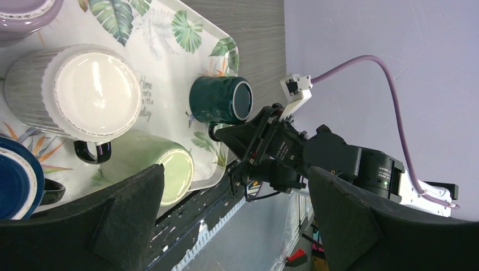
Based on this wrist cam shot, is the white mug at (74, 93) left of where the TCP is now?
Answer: yes
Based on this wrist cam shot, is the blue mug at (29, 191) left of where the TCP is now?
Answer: yes
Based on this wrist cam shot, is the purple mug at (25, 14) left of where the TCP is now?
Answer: yes
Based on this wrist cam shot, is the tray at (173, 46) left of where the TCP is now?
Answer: yes
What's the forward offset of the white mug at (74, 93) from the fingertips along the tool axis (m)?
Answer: Looks like 0.067 meters.
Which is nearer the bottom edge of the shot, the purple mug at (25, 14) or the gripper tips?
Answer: The gripper tips are nearer the bottom of the shot than the purple mug at (25, 14).
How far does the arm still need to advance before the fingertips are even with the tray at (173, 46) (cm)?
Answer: I'd say 27.8 centimeters.
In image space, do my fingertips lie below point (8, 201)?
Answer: No.
